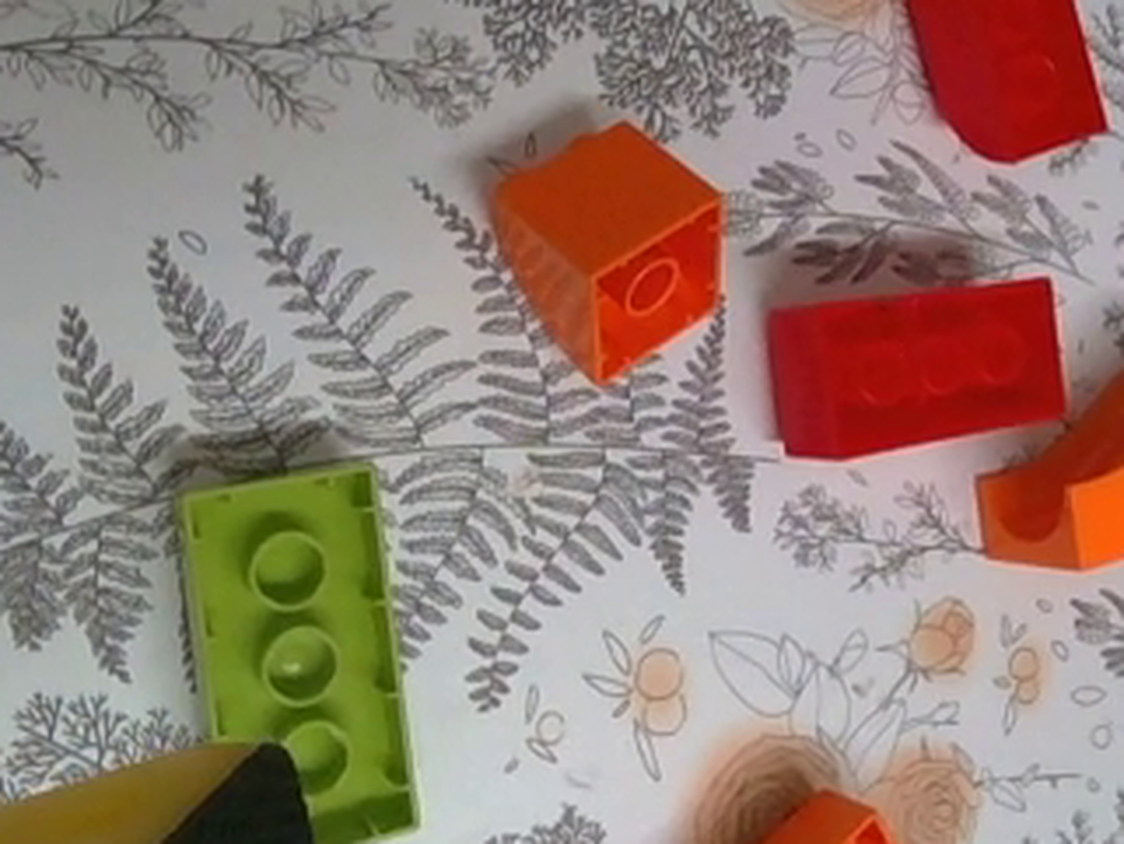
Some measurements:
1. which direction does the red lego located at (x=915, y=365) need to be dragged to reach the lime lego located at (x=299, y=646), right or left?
Left.
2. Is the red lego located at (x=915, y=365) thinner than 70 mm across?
Yes.
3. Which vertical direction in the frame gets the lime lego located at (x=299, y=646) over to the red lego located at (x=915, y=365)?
Up.
